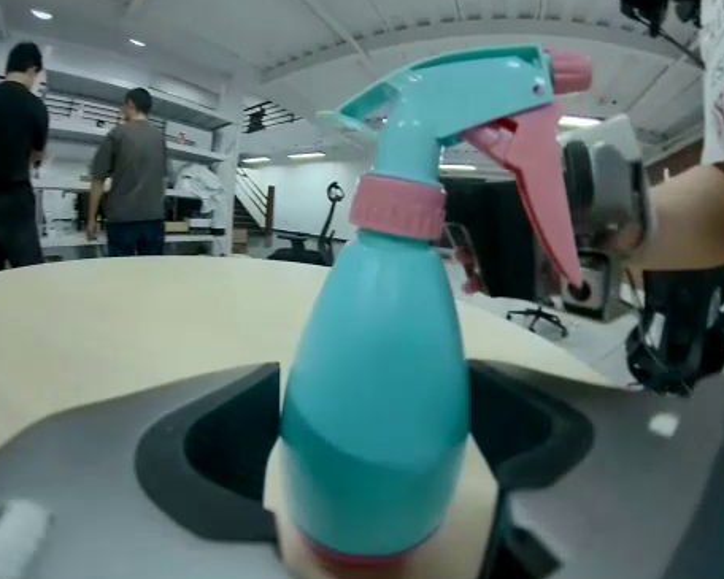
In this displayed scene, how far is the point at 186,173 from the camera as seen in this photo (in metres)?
1.807

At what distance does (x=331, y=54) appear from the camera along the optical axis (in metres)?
1.864

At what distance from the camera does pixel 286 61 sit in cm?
211.0

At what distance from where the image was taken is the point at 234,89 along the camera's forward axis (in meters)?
2.137

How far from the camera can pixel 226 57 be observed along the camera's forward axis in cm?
186.4

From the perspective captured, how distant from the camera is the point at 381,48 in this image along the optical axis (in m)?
1.614
